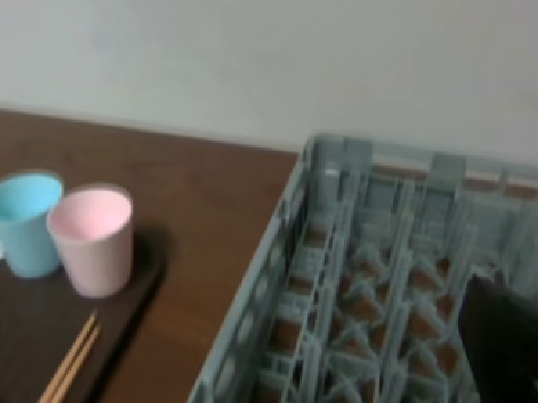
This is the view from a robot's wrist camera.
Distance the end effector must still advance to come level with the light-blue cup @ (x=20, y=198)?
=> That'd be 12.7 in.
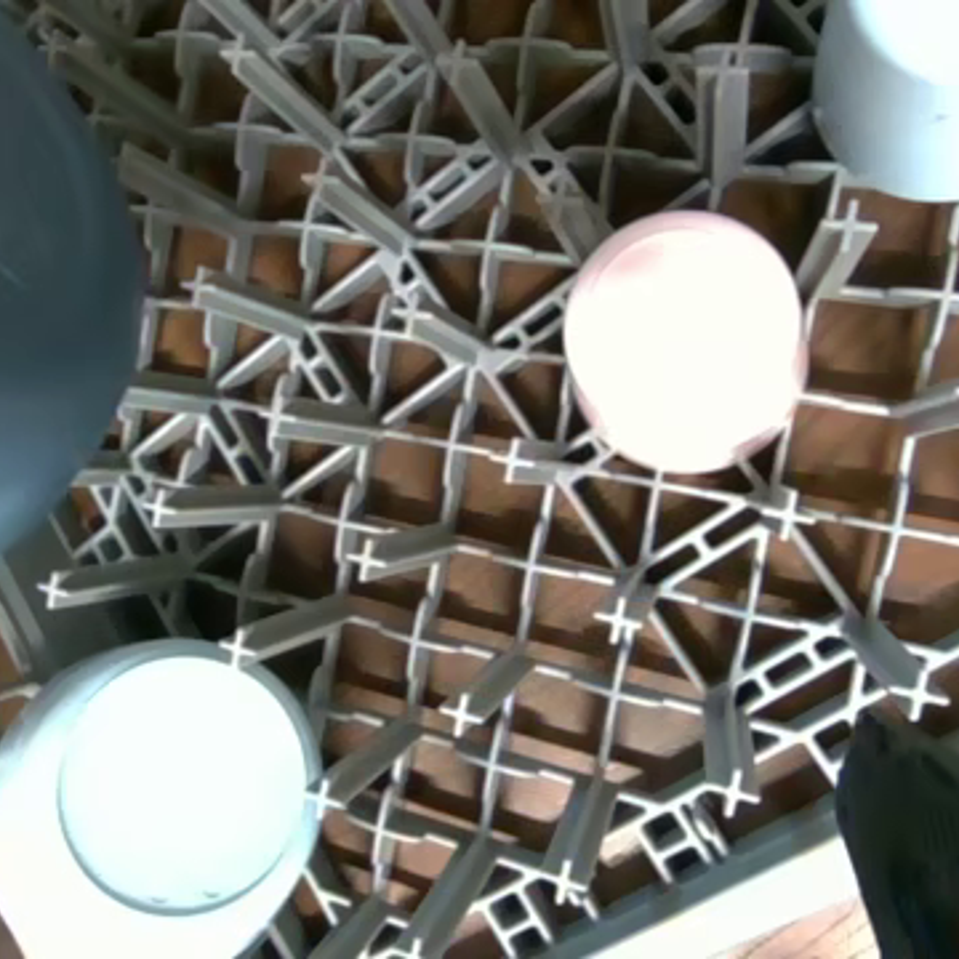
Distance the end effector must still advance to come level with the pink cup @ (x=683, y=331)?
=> That'd be 5.6 in.
